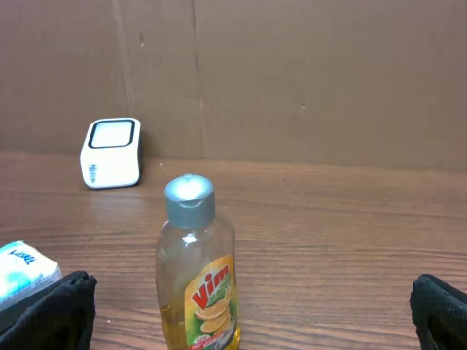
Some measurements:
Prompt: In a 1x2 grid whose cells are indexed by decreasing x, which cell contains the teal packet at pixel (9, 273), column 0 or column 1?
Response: column 1

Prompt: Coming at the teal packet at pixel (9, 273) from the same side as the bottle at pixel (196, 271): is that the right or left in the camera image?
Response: right

